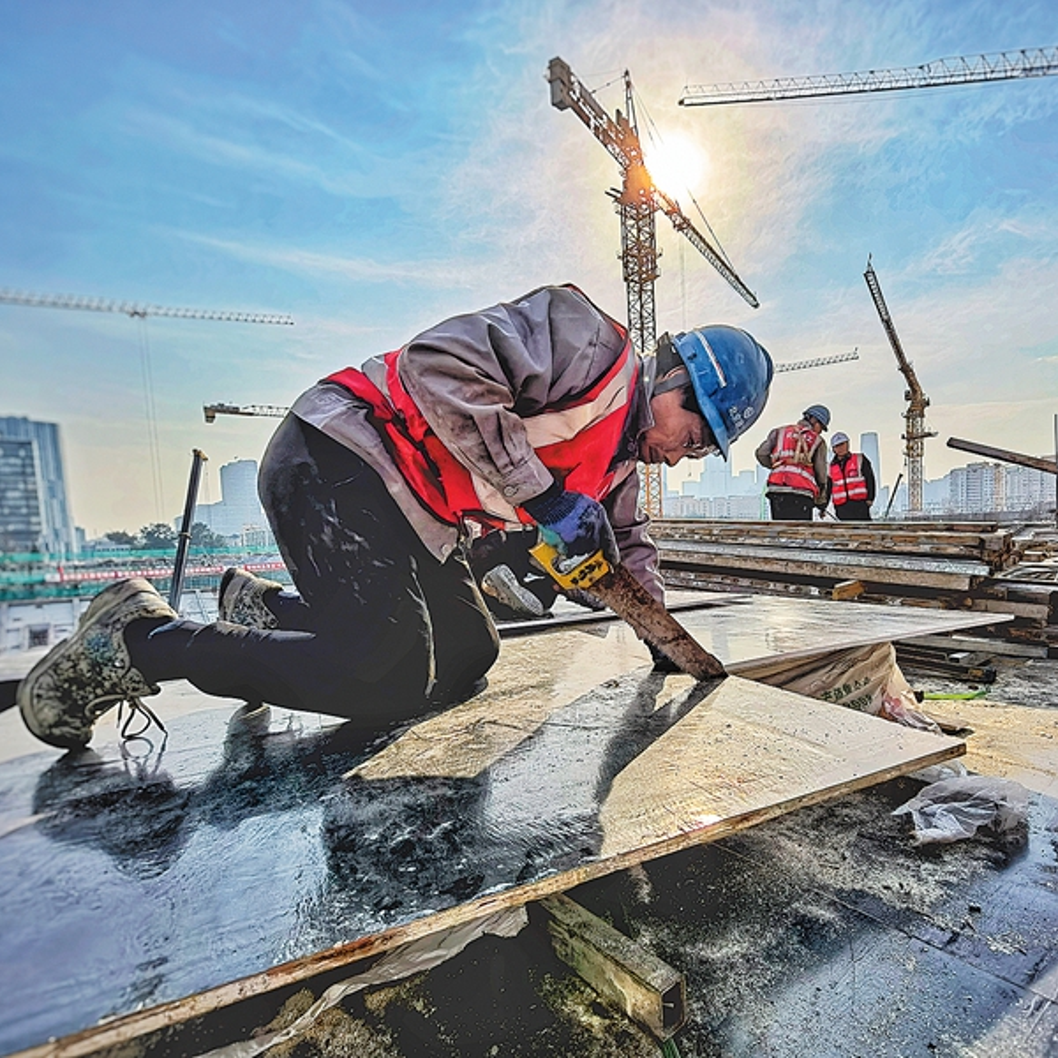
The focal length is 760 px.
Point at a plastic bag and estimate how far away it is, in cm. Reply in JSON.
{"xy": [965, 808], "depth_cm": 120.6}
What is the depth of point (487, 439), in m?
1.127
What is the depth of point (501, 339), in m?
1.169
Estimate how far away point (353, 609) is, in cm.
123.1
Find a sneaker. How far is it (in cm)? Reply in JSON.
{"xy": [90, 667], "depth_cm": 108.6}
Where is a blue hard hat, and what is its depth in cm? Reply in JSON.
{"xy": [725, 378], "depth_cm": 136.1}
